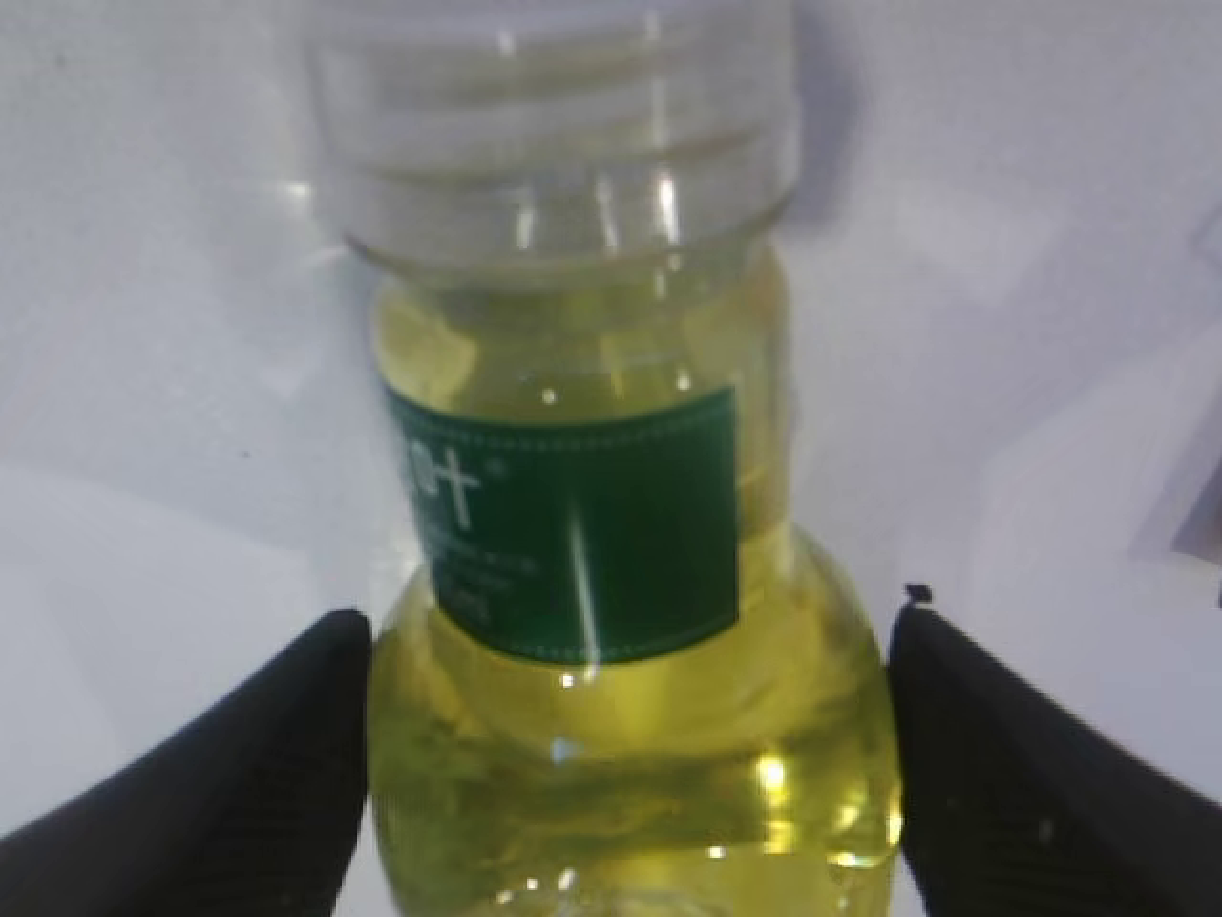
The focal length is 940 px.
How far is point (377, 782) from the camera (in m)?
0.103
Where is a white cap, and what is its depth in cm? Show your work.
Position in the image: (503, 132)
Edges: (321, 132), (797, 132)
Size in pixels = 797 − 321 = 476 px
Real size ≈ 5.6 cm
Distance = focal length × real size ÷ size in pixels = 940 × 5.6 ÷ 476 = 11.1 cm
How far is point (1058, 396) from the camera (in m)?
0.139
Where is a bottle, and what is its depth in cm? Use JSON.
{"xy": [631, 705], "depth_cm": 9.0}
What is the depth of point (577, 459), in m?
0.075
